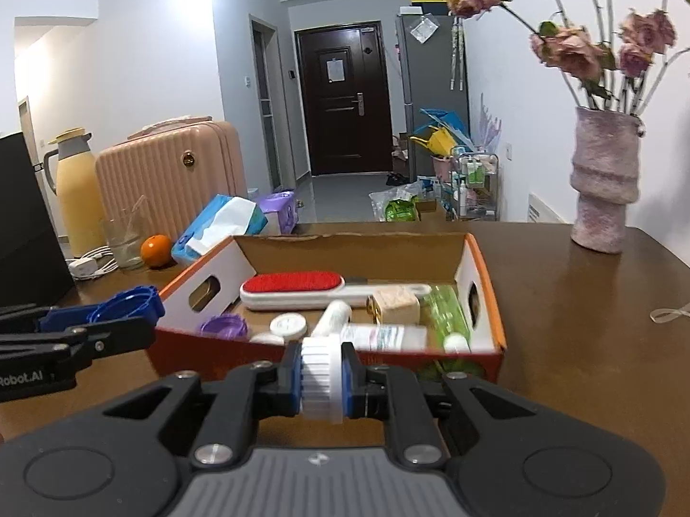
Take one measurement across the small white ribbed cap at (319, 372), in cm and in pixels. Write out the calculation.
True size ≈ 3.0 cm
Edge pixels: (318, 336), (322, 420)
Size in pixels = sqrt((322 - 318)^2 + (420 - 336)^2) = 84 px
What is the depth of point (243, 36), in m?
2.869
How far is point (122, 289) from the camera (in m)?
0.549
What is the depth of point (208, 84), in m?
2.538
